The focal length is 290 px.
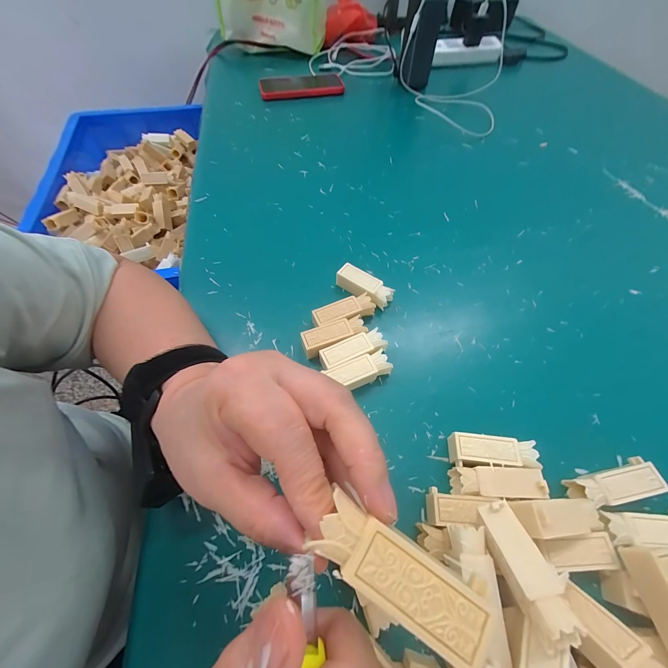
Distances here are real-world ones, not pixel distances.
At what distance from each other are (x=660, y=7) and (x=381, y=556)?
5.806 feet

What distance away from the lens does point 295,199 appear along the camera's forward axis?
0.401 m

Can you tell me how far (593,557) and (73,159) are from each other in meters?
1.158

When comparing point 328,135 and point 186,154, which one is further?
point 186,154

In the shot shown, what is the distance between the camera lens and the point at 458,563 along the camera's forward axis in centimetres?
16.7

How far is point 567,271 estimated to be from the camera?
0.339m

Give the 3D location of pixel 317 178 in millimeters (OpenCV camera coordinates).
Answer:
(-25, -232, 433)

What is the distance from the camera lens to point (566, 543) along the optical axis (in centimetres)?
18.8

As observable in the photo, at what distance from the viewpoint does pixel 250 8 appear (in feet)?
2.254

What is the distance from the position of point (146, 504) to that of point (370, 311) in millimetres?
229

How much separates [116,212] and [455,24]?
101.3 cm

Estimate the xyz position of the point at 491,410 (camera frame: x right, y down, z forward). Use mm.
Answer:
(138, 67, 253)

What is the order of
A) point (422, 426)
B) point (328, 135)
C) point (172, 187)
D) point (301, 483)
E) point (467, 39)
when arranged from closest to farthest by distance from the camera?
point (301, 483) < point (422, 426) < point (328, 135) < point (172, 187) < point (467, 39)

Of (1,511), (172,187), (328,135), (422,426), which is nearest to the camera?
(1,511)

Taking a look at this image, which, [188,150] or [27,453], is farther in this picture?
[188,150]

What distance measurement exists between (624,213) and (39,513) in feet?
2.166

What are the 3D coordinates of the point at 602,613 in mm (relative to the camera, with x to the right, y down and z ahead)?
(148, 154, 160)

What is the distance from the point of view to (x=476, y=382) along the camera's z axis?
0.875 ft

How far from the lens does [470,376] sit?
0.270 meters

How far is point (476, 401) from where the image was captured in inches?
10.15

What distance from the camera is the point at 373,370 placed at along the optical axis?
251 mm

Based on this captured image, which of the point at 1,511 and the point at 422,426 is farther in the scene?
the point at 422,426

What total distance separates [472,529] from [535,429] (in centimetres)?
11.8
